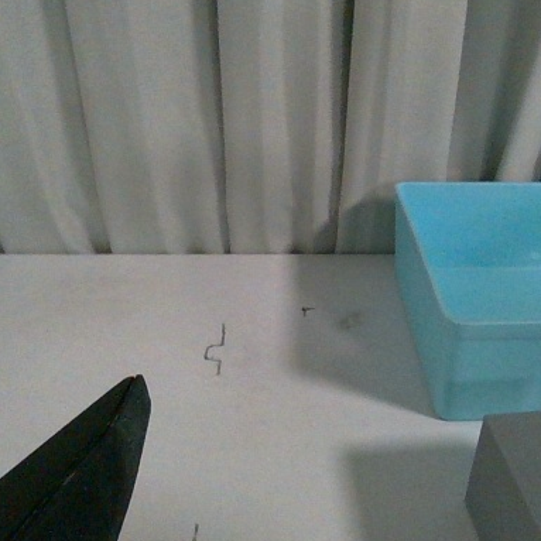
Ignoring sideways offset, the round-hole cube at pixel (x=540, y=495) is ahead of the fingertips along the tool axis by 4 in.
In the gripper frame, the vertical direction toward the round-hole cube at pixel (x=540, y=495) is down.
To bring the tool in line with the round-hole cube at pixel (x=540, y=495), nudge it right.
